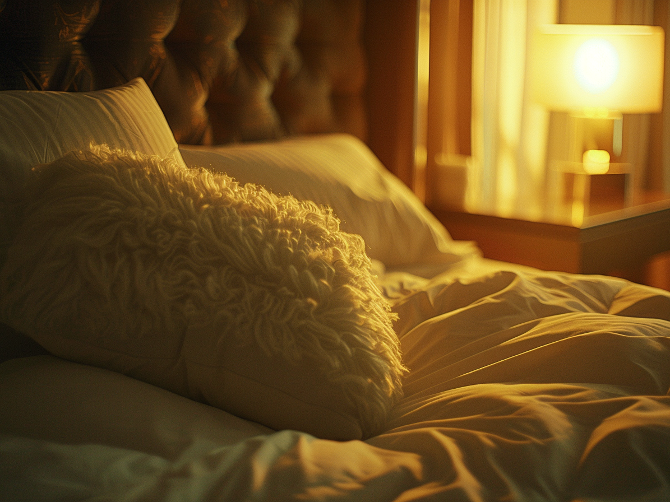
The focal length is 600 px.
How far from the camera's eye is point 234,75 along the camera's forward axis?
1410 mm

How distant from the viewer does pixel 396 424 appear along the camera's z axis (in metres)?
0.64

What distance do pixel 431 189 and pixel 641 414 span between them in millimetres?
1483

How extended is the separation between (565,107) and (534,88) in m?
0.13

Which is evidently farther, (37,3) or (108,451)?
(37,3)

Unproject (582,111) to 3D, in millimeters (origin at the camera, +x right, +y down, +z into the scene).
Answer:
(816, -461, 2000)

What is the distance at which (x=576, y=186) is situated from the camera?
1913 millimetres

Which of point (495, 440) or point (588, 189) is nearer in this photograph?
point (495, 440)

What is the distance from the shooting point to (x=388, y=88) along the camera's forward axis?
6.16 feet

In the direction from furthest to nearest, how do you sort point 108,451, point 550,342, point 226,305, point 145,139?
1. point 145,139
2. point 550,342
3. point 226,305
4. point 108,451

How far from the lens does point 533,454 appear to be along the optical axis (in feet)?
1.64

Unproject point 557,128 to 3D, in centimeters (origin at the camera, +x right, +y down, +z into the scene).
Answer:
(106, -58, 287)

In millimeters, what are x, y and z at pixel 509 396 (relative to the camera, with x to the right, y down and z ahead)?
(173, 144, 599)

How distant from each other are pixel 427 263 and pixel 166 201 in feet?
2.77

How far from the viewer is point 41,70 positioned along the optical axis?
1.04 metres

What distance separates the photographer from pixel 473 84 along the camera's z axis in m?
2.30

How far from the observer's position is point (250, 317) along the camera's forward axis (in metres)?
0.59

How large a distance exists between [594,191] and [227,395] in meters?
1.60

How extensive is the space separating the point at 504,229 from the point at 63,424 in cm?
145

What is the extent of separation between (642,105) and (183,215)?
165 centimetres

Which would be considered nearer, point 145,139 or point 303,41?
point 145,139

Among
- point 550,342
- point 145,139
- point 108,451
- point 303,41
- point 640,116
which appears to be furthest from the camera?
point 640,116

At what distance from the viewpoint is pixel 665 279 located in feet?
7.77
